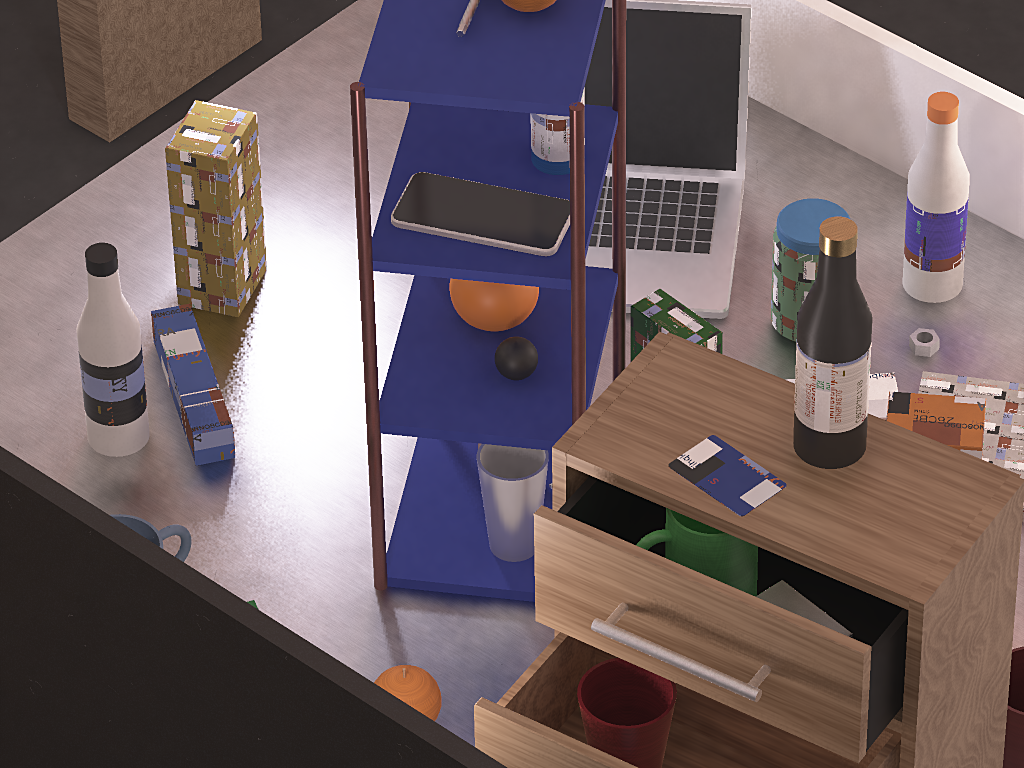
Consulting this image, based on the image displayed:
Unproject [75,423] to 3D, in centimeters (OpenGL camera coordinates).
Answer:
(-42.3, -3.8, -452.3)

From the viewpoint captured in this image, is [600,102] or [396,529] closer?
[396,529]

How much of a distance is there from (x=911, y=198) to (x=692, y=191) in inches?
10.87

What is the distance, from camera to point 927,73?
15.349ft

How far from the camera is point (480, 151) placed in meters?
4.194

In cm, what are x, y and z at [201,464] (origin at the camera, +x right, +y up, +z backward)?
(-29.7, -7.7, -447.6)

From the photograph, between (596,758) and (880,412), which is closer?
(596,758)

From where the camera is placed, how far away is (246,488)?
4451 millimetres

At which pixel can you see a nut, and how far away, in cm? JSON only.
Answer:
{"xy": [924, 347], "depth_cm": 457.0}

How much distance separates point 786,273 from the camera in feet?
14.890

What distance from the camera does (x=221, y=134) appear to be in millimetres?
4532

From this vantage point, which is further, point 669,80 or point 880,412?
point 669,80

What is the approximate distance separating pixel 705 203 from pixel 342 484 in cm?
53.5

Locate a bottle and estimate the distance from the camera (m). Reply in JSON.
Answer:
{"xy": [833, 356], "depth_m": 3.735}

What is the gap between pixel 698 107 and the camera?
473.3 cm

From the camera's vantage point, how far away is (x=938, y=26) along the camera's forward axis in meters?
5.970

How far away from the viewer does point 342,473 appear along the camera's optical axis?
4.465 metres

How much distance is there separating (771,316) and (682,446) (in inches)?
30.88

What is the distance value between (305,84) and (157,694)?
1185 millimetres
